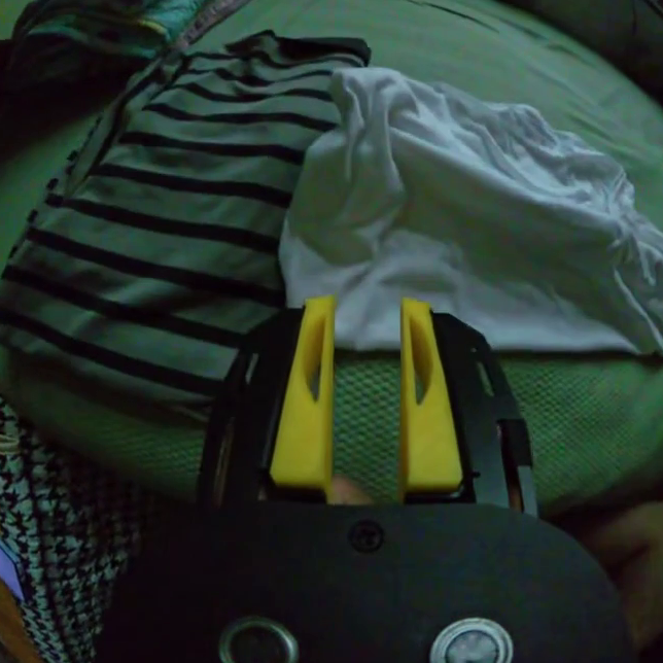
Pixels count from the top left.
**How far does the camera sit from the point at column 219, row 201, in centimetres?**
approx. 18.1 centimetres

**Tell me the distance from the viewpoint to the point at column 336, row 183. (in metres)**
approx. 0.176 metres

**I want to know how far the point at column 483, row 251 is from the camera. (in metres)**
approx. 0.205 metres

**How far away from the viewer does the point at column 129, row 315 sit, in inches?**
approx. 6.7 inches

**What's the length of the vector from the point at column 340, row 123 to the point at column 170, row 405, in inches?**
approx. 9.3 inches

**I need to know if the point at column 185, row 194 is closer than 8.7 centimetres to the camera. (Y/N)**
N

